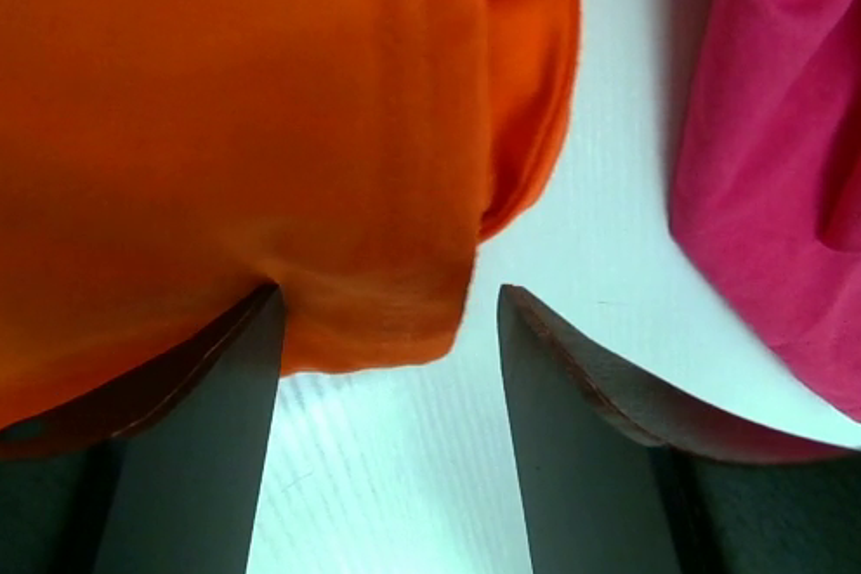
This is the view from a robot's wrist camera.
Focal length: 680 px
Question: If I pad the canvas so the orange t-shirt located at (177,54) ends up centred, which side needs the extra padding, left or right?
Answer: Left.

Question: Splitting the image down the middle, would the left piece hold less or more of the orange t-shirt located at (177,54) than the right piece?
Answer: More.

